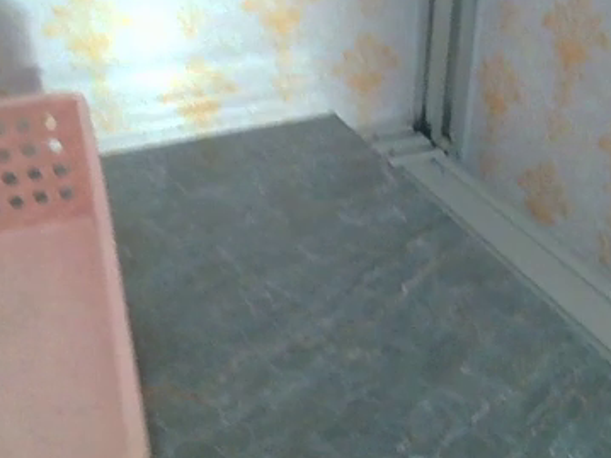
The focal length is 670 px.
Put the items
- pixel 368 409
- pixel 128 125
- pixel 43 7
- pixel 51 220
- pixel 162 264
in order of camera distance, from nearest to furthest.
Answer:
pixel 368 409, pixel 162 264, pixel 51 220, pixel 43 7, pixel 128 125

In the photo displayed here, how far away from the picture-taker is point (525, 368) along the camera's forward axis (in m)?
0.307

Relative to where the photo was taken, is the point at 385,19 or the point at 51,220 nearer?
the point at 51,220

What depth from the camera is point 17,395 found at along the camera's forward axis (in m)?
0.293

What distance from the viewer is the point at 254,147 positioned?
0.514 m

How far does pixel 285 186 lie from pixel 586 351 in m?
0.223

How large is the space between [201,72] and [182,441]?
1.033 feet

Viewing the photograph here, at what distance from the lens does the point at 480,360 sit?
31.4 centimetres

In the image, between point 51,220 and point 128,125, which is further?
point 128,125

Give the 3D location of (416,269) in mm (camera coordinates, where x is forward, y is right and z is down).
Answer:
(375, 62, 23)

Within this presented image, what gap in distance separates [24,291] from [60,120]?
0.103 meters

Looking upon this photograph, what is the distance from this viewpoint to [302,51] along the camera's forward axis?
531 mm

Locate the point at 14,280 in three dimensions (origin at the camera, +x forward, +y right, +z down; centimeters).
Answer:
(36.6, -16.2, 2.8)

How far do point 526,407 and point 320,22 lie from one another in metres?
0.348

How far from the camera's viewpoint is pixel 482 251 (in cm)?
38.8

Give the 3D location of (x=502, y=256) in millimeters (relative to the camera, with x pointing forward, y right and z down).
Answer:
(418, 123, 17)

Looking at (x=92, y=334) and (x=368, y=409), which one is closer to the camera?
(x=368, y=409)

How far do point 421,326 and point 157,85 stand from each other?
0.284m

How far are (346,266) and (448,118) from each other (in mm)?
247

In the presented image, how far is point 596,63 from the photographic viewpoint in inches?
16.70

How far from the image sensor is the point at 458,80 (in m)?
0.554

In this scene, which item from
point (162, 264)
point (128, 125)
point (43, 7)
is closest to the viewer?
point (162, 264)

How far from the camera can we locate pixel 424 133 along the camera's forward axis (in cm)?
58.6
